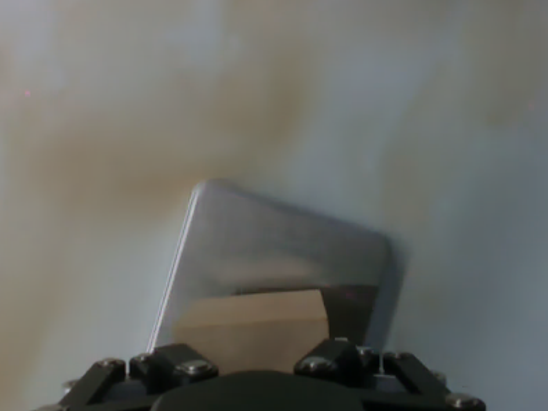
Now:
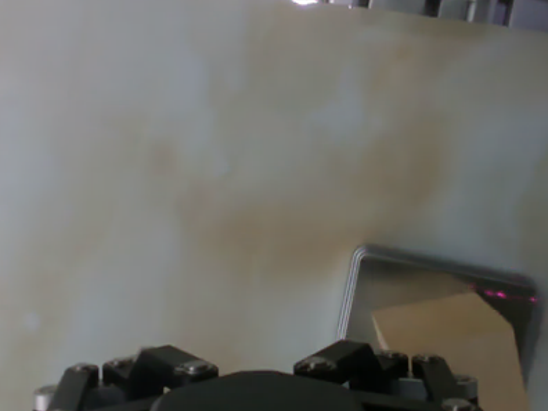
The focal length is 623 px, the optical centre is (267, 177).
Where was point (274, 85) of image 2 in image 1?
out of view
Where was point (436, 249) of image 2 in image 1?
[292, 199]
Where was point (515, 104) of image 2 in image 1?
[390, 40]
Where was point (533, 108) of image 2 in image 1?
[410, 46]
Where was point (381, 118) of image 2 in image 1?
[239, 43]
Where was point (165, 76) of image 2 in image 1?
out of view
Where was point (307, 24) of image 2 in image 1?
out of view
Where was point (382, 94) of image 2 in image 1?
[243, 17]
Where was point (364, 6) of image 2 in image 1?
out of view
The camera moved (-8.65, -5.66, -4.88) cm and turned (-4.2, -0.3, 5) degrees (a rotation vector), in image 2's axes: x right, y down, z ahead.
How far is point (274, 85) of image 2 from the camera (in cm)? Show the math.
Match in image 1: out of view, so can't triangulate
Estimated depth ≈ 36.6 cm
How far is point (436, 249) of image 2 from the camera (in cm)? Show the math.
Match in image 1: (292, 199)
Lens distortion: small
Without the rotation = (292, 199) rotated by (4.2, 0.3, -5) degrees = (295, 151)
Shift in x = 295 − 436 = -141 px
Pixels from centre = 295 − 267 = 28 px
Depth = (focal length × move right − pixels from centre × move ahead) / shift = (623 × (-8.65) − 28 × (-4.88)) / (-141) = (-5388.95 − (-136.64)) / (-141) = -5252.31 / (-141) = 37.3 cm
